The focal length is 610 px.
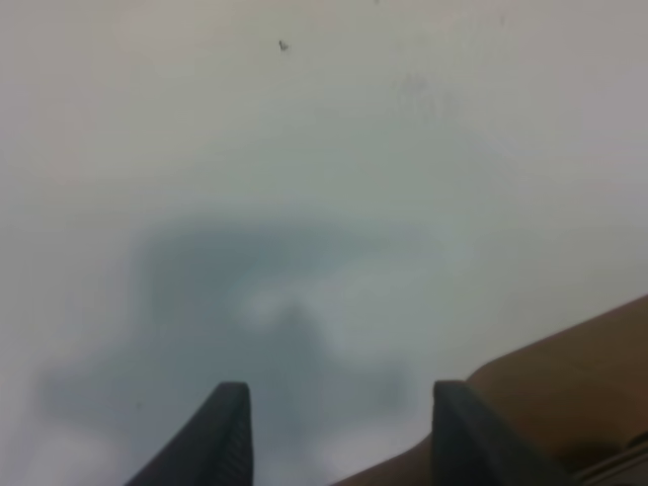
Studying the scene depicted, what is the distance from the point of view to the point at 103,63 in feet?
1.27

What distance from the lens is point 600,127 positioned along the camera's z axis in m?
0.36

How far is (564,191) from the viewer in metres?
0.35

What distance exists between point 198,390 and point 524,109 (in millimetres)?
245

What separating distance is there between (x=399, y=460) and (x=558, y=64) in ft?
0.80

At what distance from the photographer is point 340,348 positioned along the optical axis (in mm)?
335

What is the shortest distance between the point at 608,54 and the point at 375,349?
8.81 inches

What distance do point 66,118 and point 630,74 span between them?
338 millimetres

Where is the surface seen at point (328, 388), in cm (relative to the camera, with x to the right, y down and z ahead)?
(0.3, 7.9, 33.0)

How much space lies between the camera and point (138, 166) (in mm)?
368

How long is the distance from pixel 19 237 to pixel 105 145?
0.07 meters

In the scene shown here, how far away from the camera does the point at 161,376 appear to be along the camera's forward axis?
0.34 meters

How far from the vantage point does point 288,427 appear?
32.6 centimetres

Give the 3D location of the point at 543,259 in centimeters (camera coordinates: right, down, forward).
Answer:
(12.2, 1.1, 34.3)

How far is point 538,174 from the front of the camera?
35.5cm

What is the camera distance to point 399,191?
35.6 cm

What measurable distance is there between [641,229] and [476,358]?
0.390 feet

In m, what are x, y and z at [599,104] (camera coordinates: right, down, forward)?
(0.162, -0.079, 0.363)
